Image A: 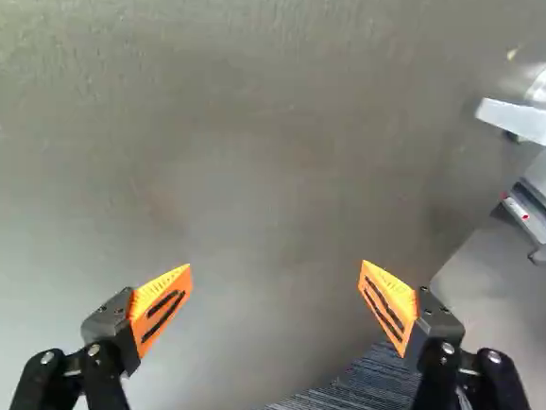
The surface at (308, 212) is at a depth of twenty-five centimetres.
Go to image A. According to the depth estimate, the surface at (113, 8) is twelve centimetres from the camera.
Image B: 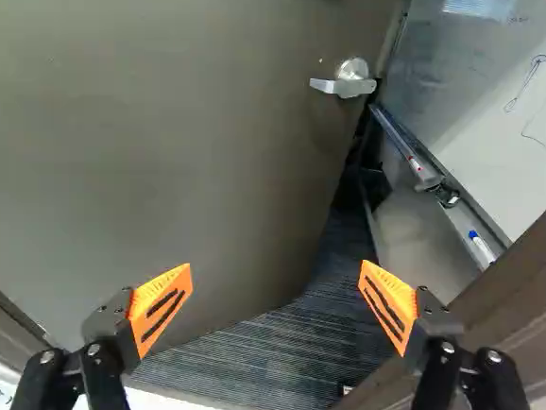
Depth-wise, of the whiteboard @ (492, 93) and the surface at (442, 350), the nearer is the surface at (442, 350).
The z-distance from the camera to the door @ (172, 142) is forty-seven centimetres.
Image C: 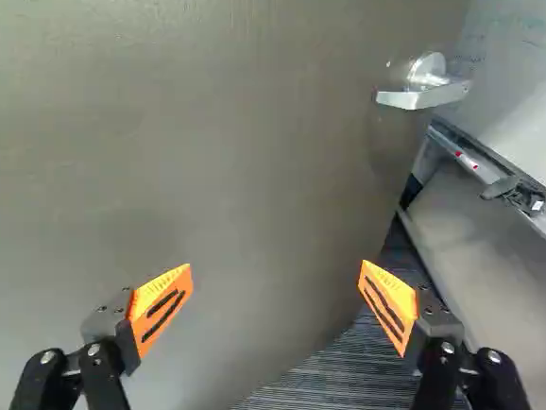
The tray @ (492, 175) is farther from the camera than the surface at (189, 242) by thirty-nine centimetres.
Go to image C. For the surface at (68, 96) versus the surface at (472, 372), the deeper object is the surface at (68, 96).
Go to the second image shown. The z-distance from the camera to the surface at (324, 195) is seventy-five centimetres.
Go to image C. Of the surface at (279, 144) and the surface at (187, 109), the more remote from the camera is the surface at (279, 144).
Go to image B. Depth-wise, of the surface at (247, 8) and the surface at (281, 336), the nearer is the surface at (247, 8).
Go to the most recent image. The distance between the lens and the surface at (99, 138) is twenty-three centimetres.
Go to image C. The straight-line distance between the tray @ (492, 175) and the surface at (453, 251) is forty-nine centimetres.
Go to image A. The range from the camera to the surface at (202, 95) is sixteen centimetres.
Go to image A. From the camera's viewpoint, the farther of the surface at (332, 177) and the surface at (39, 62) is the surface at (332, 177).
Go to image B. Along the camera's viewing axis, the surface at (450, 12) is one hundred one centimetres out.
